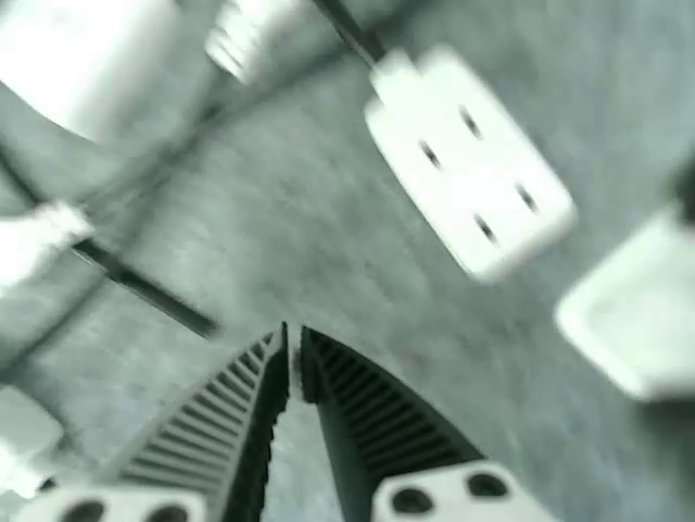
Relative to the camera, the spot at (x=541, y=109) sits at a depth of 134mm.
Relative to the camera, the white multi-slot outlet socket seen at (x=467, y=163) sits at a depth of 118mm.
The camera sees the spot at (x=608, y=231) at a depth of 133mm.
From the viewpoint of this photo, the spot at (x=20, y=346) is 164mm away.
Looking through the camera, the plug seen at (x=248, y=36) is about 135mm away.
Measured point to point, the white multi-slot outlet socket seen at (x=467, y=163) and the plug seen at (x=248, y=36) are 70mm apart.
